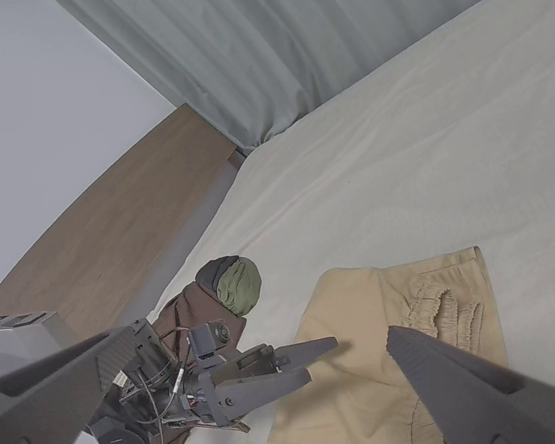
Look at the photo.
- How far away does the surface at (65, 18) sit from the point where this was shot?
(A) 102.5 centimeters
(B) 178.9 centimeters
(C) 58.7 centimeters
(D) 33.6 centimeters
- (A) 102.5 centimeters
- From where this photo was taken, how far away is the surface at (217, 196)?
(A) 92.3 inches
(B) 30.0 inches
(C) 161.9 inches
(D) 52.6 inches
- (D) 52.6 inches
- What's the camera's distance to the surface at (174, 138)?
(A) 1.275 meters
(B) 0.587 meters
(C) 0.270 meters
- (A) 1.275 meters
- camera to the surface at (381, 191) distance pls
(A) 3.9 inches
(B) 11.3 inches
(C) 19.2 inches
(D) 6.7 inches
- (C) 19.2 inches
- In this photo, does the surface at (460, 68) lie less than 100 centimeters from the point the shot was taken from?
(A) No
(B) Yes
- (B) Yes
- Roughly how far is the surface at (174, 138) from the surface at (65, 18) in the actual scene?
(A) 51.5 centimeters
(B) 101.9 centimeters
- (B) 101.9 centimeters
